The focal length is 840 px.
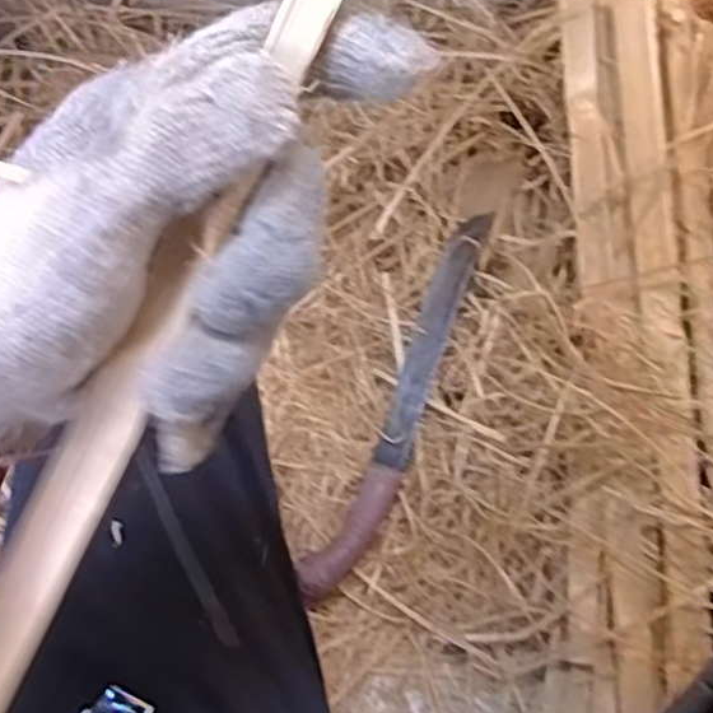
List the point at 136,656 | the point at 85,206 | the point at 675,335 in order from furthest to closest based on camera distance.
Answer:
the point at 675,335 → the point at 136,656 → the point at 85,206

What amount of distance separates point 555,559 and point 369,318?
285 mm

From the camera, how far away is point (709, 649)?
0.788 metres

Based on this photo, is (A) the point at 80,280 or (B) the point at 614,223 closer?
(A) the point at 80,280

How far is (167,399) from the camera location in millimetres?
216

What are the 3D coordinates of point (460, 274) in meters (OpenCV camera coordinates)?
(0.104, -0.085, 0.873)

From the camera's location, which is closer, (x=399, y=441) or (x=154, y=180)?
(x=154, y=180)

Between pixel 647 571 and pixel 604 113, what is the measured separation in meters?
0.426

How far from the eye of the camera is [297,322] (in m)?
0.870

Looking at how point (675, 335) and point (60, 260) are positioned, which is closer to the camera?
point (60, 260)

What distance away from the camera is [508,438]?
80.5 cm

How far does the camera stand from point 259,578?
47.9 centimetres

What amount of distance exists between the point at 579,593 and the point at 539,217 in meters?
0.376

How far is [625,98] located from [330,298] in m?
0.345

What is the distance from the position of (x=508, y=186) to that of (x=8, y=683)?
0.778m

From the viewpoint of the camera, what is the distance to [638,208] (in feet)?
2.670

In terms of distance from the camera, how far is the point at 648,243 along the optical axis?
812 mm

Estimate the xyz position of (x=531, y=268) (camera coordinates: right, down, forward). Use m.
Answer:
(0.173, -0.090, 0.863)

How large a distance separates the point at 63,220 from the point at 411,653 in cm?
70.6

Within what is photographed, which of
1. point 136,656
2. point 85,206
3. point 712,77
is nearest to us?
point 85,206

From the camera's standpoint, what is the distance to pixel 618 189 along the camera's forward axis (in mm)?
820

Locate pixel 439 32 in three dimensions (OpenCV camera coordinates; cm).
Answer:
(9.4, -37.0, 95.2)

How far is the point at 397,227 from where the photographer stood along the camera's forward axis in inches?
35.33
